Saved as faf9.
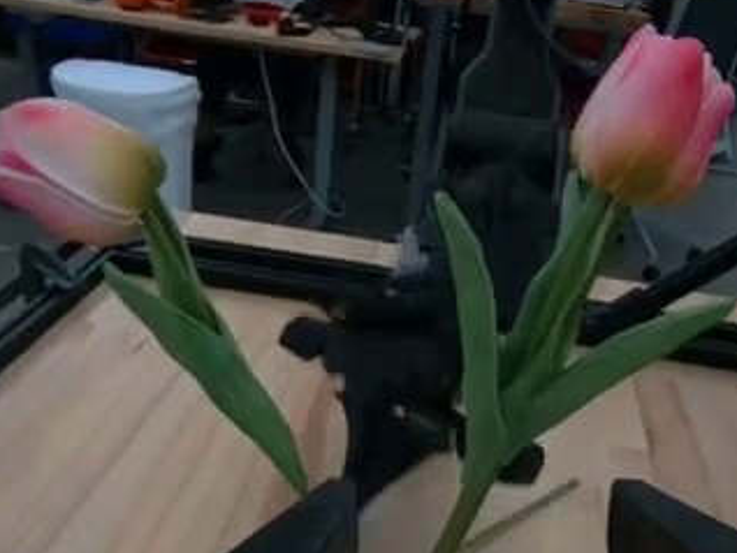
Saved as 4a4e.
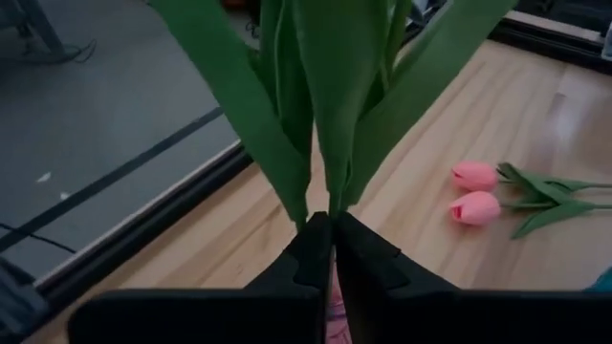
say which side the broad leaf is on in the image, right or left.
right
